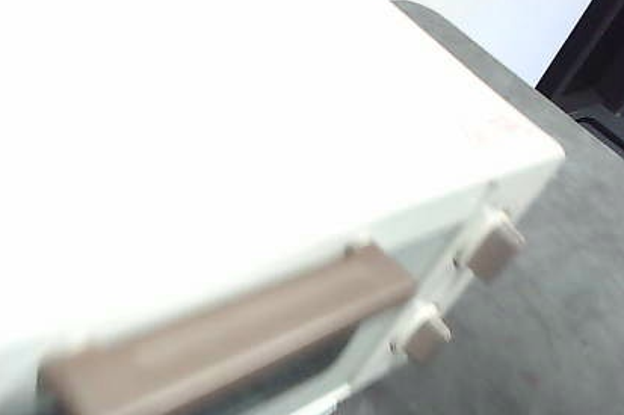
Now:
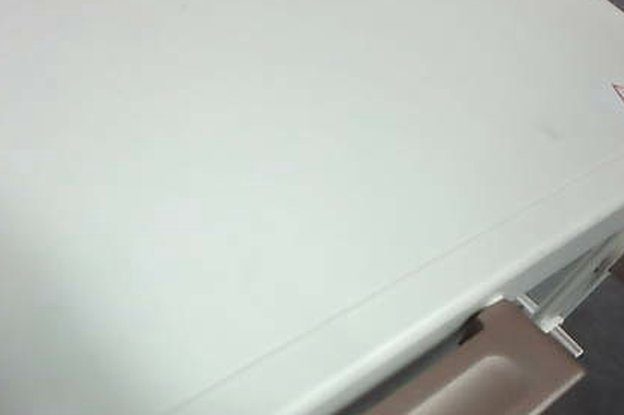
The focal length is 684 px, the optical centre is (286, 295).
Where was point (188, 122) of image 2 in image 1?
[162, 104]
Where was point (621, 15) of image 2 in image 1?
[473, 80]
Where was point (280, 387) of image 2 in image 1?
[211, 249]
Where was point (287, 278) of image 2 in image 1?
[221, 196]
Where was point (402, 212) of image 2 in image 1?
[299, 172]
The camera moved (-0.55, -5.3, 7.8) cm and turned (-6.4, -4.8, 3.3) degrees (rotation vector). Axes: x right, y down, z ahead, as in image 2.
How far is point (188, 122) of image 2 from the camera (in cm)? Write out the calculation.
Match in image 1: (162, 104)
Lens distortion: small
Without the rotation = (162, 104) rotated by (6.4, 4.8, -3.3) degrees = (204, 28)
Disparity in y = 28 - 122 = -94 px
Pixels from centre = 28 - 295 = -267 px
Depth = (focal length × move down - pixels from centre × move ahead) / disparity = (684 × (-5.3) - (-267) × 7.8) / (-94) = (-3625.2 - (-2082.6)) / (-94) = -1542.6 / (-94) = 16.4 cm
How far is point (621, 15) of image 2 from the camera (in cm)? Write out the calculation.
Match in image 1: (473, 80)
Lens distortion: small
Without the rotation = (473, 80) rotated by (6.4, 4.8, -3.3) degrees = (530, -28)
Disparity in x = 530 - 621 = -91 px
Pixels from centre = 530 - 286 = 244 px
Depth = (focal length × move right - pixels from centre × move ahead) / disparity = (684 × (-0.55) - 244 × 7.8) / (-91) = (-376.2 - 1903.2) / (-91) = -2279.4 / (-91) = 25.0 cm
